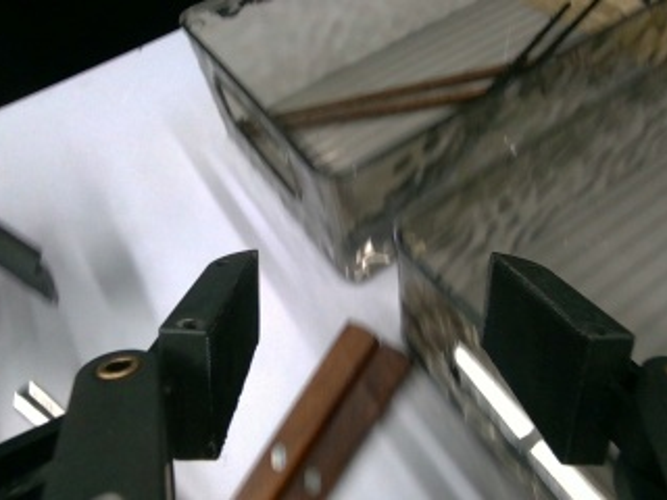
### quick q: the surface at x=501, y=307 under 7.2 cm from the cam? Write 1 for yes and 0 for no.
0

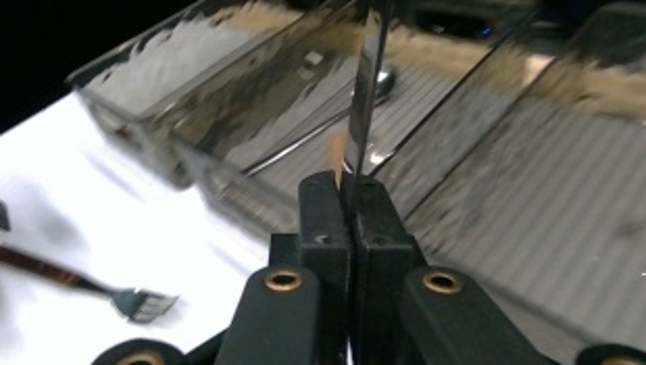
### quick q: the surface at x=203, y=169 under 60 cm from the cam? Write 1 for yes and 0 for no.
1

